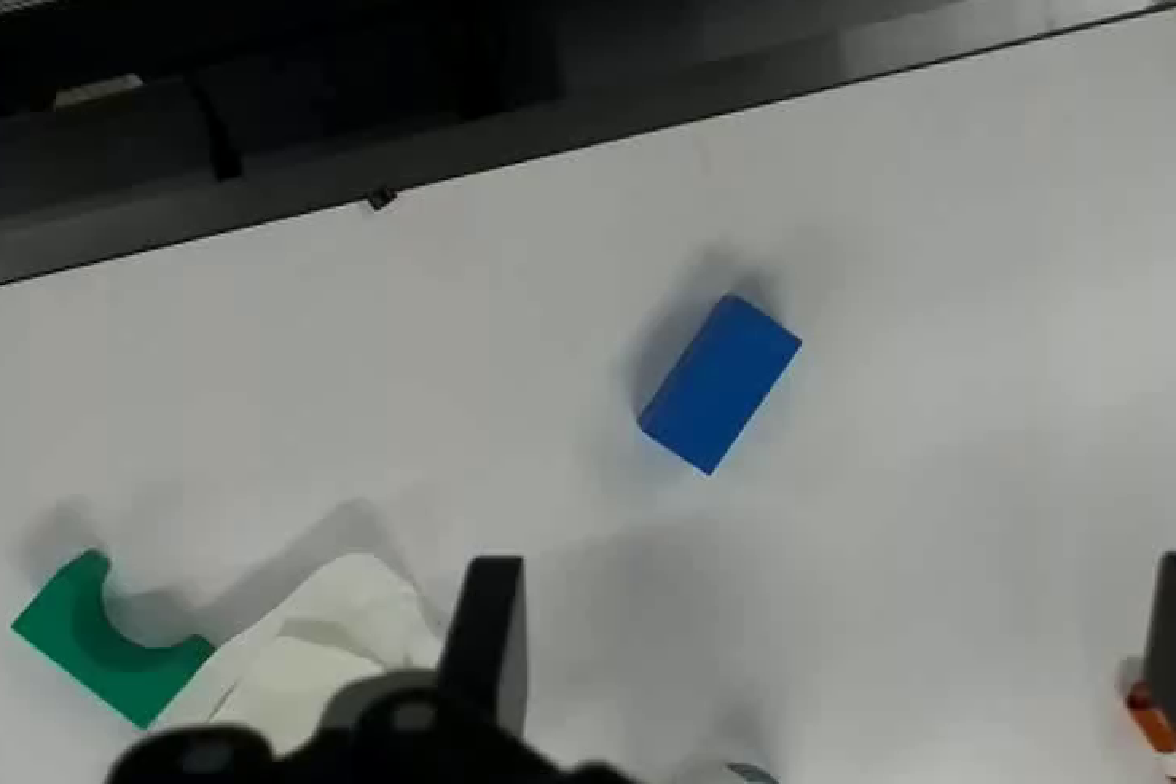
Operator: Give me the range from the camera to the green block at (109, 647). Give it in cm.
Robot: About 43.5 cm.
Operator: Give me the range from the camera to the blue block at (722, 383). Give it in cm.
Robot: About 43.0 cm.
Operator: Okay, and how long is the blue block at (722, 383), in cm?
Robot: About 6.2 cm.
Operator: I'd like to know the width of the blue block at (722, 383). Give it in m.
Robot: About 0.036 m.
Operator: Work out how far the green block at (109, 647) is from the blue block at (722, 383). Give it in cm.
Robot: About 24.8 cm.
